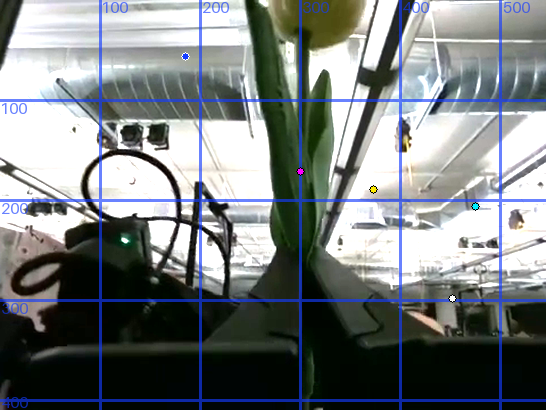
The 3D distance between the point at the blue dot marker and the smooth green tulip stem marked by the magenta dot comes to 2.42 metres.
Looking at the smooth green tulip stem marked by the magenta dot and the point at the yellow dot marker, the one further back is the point at the yellow dot marker.
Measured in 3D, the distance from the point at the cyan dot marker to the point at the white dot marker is 1.57 metres.
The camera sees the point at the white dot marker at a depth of 5.41 metres.
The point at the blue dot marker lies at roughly 2.28 metres from the camera.
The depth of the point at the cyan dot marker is 4.61 metres.
